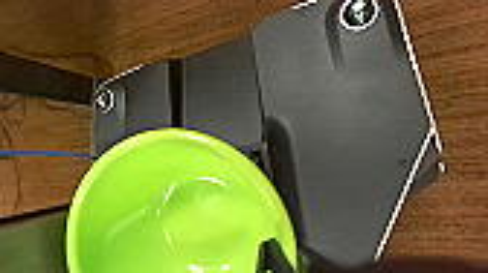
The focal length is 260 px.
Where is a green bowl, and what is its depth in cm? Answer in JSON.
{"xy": [178, 207], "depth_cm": 17.0}
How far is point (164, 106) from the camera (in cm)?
53.6
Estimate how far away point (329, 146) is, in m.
0.388
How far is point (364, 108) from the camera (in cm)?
38.1
